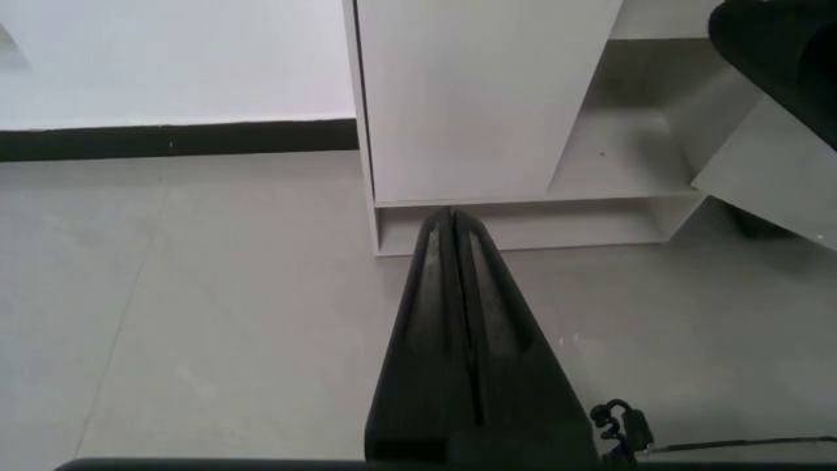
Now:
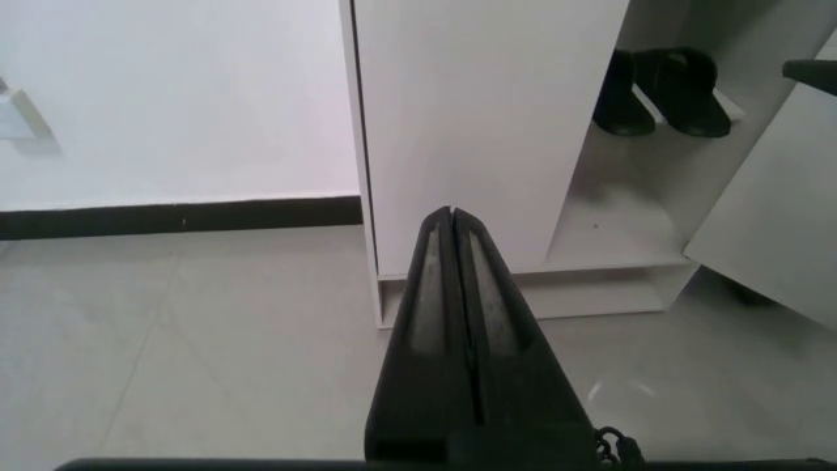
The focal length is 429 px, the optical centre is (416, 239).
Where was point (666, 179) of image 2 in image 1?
[681, 104]
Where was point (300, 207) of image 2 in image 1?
[292, 130]
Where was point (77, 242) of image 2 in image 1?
[62, 166]
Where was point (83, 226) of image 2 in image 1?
[65, 150]
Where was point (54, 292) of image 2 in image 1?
[42, 217]
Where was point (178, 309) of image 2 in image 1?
[171, 236]
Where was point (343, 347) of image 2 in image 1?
[340, 274]
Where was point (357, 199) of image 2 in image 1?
[353, 125]
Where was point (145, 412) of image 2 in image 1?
[145, 336]
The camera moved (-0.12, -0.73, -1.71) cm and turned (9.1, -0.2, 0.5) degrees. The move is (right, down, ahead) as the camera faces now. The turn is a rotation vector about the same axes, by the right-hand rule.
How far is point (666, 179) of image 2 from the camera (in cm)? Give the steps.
Same point in image 1: (681, 104)
Lens distortion: small
Without the rotation = (681, 104) rotated by (-9.1, 0.2, -0.5) degrees = (673, 173)
Parallax in x = 673 - 666 = 7 px, too small to triangulate
Depth by eye ~ 58.6 cm
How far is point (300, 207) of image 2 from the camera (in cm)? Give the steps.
Same point in image 1: (292, 130)
Lens distortion: small
Without the rotation = (292, 130) rotated by (-9.1, 0.2, -0.5) degrees = (296, 201)
Parallax in y = 201 - 207 = -6 px, too small to triangulate
Depth by eye ~ 71.0 cm
